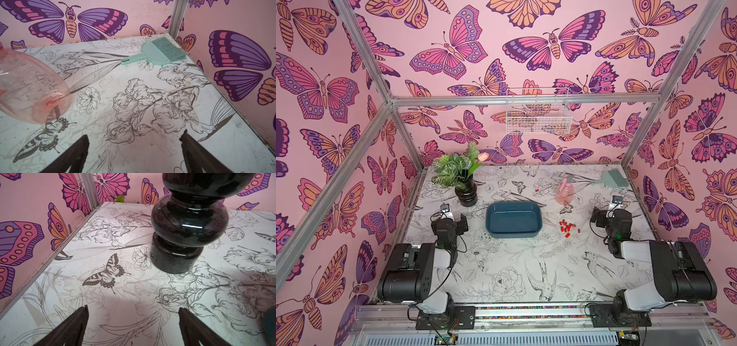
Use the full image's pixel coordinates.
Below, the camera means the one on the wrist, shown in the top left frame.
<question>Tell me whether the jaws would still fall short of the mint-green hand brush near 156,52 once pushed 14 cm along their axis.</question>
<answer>Yes</answer>
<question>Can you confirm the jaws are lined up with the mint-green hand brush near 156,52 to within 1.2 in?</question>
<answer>No</answer>
